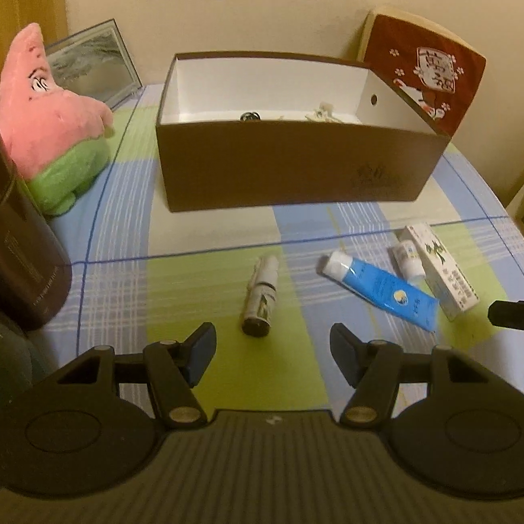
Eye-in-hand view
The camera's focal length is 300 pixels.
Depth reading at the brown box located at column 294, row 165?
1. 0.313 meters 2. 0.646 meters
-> 1
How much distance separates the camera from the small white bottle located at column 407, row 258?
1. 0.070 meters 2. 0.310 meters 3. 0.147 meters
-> 2
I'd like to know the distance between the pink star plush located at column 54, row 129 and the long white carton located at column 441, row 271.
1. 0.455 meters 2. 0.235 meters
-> 1
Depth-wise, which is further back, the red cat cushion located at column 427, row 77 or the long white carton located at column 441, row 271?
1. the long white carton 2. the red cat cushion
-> 2
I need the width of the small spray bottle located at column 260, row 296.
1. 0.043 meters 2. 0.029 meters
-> 2
